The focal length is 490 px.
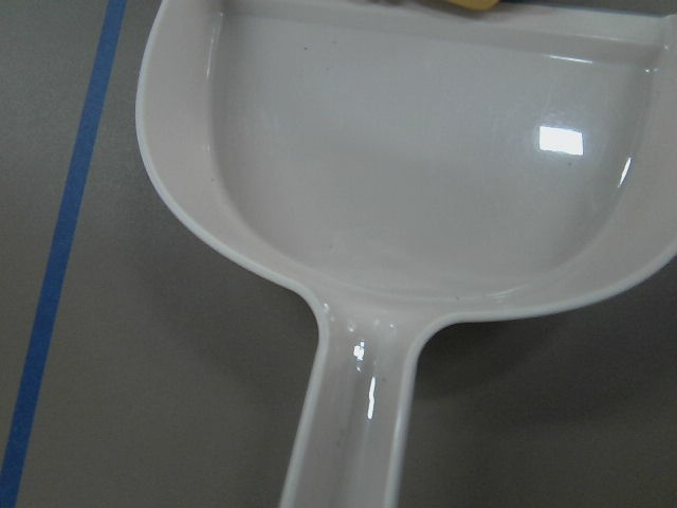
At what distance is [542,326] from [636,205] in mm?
64

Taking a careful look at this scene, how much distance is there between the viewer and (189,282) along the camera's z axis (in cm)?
22.5

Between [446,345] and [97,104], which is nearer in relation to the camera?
[446,345]

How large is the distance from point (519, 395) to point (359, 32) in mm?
183

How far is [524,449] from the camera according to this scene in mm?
198

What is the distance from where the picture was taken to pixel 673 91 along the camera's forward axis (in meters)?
0.216

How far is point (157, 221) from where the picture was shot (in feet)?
0.762

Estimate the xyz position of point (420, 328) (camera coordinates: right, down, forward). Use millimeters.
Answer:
(31, 27, 186)

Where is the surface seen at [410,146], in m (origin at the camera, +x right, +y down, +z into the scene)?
(0.033, -0.051, 0.226)

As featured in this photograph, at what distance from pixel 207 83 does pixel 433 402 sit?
0.599 feet

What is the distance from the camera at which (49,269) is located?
0.233m

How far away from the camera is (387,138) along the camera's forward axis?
22.8 centimetres

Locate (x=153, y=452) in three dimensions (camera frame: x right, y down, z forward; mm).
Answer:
(-79, 84, 211)

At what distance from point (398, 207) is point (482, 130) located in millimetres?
53

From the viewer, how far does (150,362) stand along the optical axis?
219 millimetres

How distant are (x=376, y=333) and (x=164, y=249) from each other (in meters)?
0.110

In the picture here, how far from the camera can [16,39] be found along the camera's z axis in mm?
260

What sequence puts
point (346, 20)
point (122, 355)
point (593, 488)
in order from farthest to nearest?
point (346, 20)
point (122, 355)
point (593, 488)

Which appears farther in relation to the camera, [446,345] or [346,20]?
[346,20]

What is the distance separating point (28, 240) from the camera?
0.236m

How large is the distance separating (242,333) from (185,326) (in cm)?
2.7

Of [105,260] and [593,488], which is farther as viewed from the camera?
[105,260]

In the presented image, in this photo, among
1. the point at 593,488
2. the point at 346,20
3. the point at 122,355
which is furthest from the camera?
the point at 346,20
